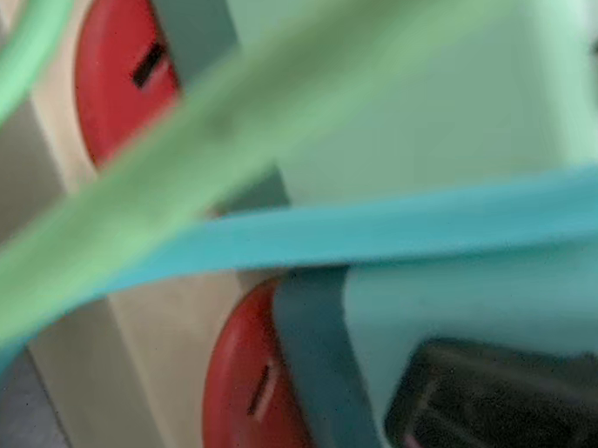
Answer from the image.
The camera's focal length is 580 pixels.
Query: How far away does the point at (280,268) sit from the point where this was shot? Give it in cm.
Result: 9.4 cm
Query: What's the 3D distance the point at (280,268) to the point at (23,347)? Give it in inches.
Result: 1.6 in
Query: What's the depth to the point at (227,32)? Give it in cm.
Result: 7.4 cm
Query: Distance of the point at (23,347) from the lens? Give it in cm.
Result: 8.4 cm
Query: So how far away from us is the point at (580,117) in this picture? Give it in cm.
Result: 6.6 cm
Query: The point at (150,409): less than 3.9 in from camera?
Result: yes
